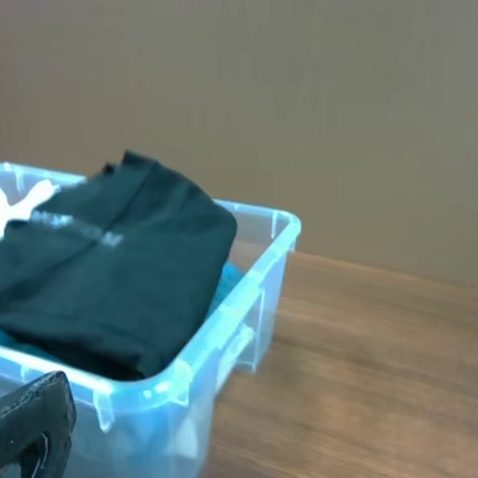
The axial distance from the jaws to the dark garment at (92, 284) is seventeen centimetres.
The side-to-side move that centers the gripper on the dark garment at (92, 284) is thirteen centimetres to the left.
